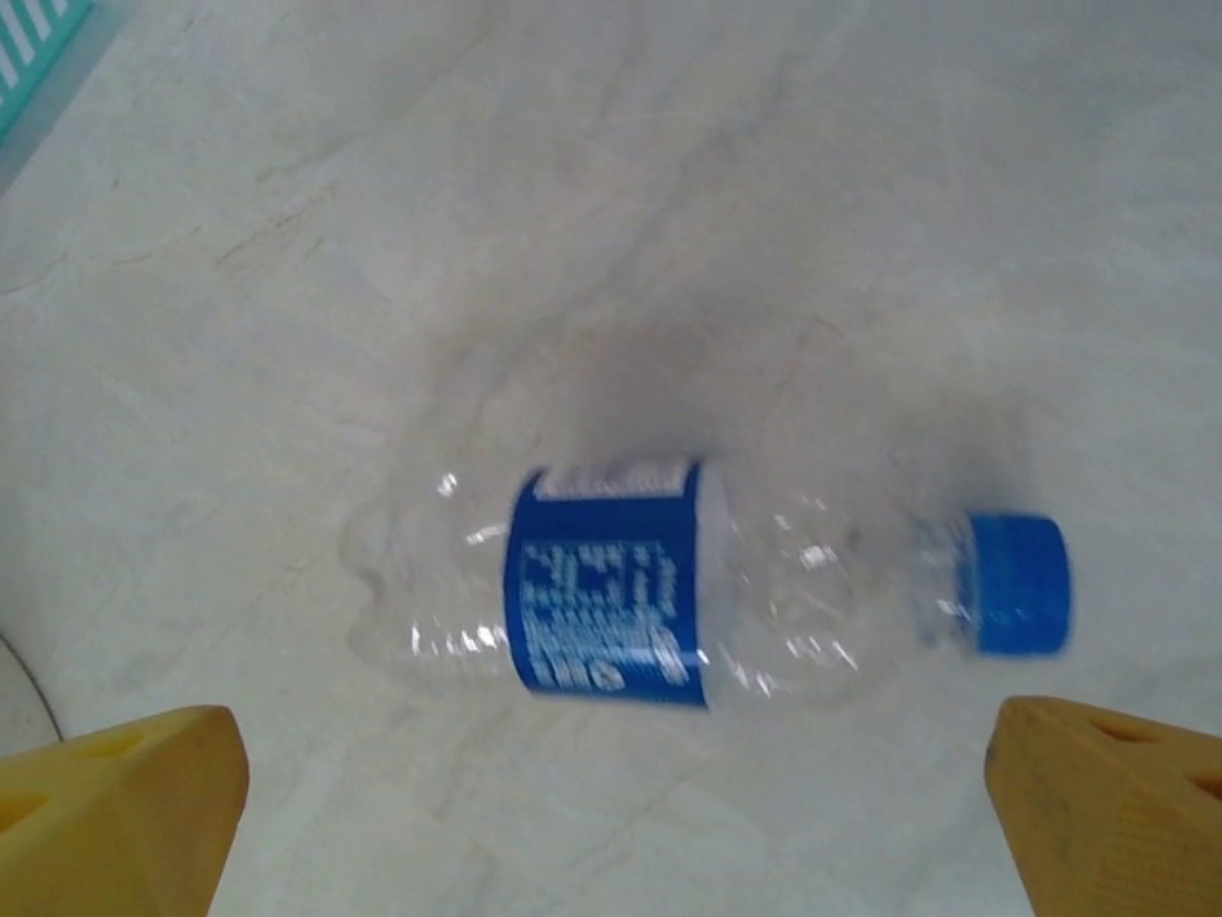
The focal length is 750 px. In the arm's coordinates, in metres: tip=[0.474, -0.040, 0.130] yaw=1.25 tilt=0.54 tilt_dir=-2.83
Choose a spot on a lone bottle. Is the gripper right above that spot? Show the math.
Lone bottle: pixel (669, 602)
Going straight down, the gripper lands at: (713, 630)
Offset right in the picture ≈ -0.008 m
Offset up in the picture ≈ 0.006 m
Picture right, in the arm's axes = (cos(yaw), sin(yaw)) = (cos(1.25), sin(1.25)) = (0.315, 0.949)
Picture up, in the arm's axes = (-sin(yaw), cos(yaw)) = (-0.949, 0.315)
Move = offset right · picture right + offset up · picture up = -0.008 · (0.315, 0.949) + 0.006 · (-0.949, 0.315) = (-0.008, -0.006) m
Target = tip + move = (0.474, -0.040) + (-0.008, -0.006) = (0.466, -0.046) m
Length of the move = √((-0.008)² + (-0.006)²) = 0.010 m
Lined up (within 0.02 m)? 0.010 < 0.02, so yes
